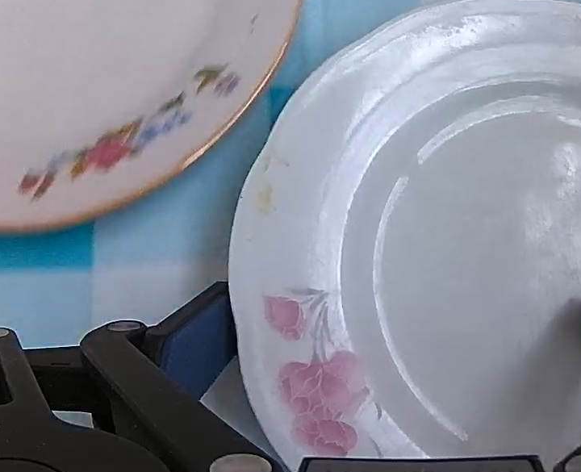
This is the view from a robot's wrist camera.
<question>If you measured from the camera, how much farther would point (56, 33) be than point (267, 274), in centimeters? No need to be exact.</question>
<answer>Approx. 5 cm</answer>
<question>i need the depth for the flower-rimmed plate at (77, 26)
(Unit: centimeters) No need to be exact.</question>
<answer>Approx. 19 cm</answer>
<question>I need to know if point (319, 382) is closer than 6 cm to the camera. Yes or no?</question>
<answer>No</answer>
